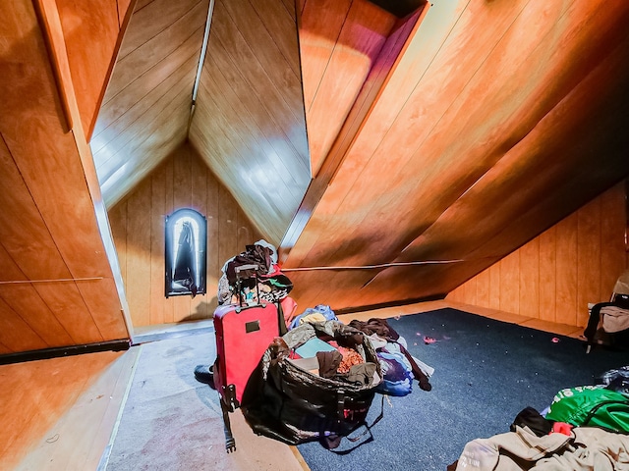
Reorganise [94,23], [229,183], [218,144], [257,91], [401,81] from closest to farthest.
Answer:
[94,23], [401,81], [257,91], [218,144], [229,183]

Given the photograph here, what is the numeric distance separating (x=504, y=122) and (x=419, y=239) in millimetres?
1420

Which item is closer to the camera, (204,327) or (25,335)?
(25,335)

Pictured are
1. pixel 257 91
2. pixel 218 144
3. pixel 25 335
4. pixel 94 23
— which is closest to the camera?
pixel 94 23

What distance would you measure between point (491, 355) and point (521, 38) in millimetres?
2414

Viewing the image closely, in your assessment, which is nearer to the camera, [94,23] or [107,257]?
[94,23]

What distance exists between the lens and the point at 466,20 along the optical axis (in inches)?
50.4

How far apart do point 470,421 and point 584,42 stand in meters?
2.32

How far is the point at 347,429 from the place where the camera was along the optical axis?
146 cm

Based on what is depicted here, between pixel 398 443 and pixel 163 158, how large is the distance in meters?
4.03

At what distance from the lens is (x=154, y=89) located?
206 cm

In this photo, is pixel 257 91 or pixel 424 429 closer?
pixel 424 429

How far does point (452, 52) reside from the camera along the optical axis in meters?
1.41

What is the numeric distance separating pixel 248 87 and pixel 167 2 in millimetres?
653

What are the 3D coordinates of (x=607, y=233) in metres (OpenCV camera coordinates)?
(3.29, -0.03, 3.13)

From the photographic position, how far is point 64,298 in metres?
2.19

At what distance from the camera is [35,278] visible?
1980 mm

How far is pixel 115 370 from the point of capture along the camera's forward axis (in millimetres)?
2232

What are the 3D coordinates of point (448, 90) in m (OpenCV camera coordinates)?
(0.77, -0.84, 1.61)

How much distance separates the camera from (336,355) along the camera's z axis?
5.22 ft

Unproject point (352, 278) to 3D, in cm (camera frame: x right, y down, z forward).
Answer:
(46, 52, 339)

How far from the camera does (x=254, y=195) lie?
3.27 meters

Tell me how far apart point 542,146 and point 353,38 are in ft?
6.56
